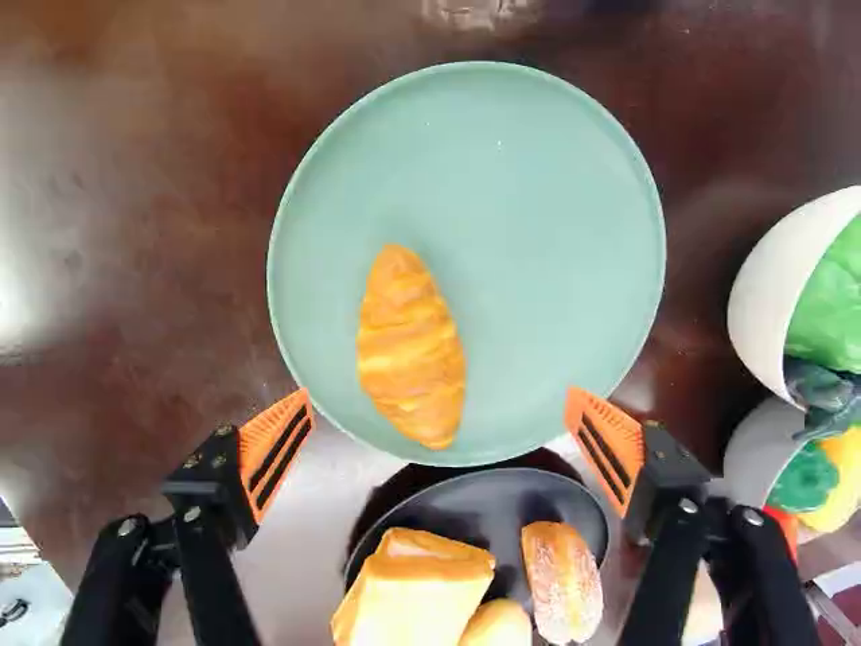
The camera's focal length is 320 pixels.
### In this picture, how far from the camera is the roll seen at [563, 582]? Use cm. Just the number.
26.4

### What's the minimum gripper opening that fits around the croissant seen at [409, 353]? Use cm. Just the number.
6.3

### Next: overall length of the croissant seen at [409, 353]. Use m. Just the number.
0.121

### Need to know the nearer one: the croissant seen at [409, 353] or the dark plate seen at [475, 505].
croissant

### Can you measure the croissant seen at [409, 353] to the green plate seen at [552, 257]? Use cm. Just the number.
11.6

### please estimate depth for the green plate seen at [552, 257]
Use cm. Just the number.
21.6

